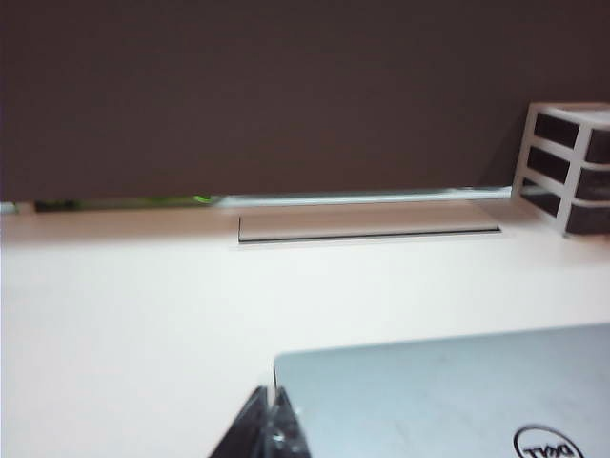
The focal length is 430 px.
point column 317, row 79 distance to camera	61.5 centimeters
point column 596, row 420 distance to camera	28.8 centimeters
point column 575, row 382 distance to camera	32.0 centimeters
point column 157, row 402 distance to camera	32.5 centimeters
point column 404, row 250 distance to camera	55.9 centimeters
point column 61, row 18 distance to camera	54.3 centimeters
